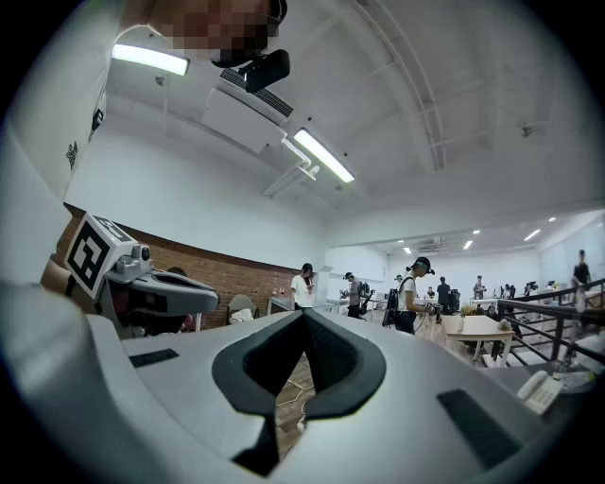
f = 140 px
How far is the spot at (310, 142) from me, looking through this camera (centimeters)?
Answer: about 162.9 cm
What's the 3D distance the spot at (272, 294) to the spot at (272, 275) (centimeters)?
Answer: about 40.5 cm
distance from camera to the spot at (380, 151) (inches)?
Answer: about 84.1 in
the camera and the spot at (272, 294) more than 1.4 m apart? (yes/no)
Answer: yes
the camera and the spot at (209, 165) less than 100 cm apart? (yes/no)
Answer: no
